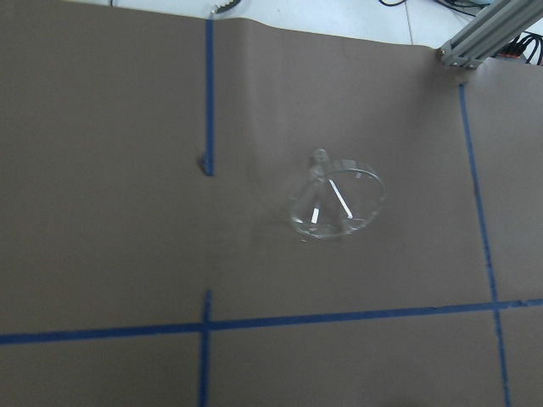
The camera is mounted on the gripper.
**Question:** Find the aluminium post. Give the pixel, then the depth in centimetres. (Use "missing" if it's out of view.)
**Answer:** (488, 29), 56.1 centimetres

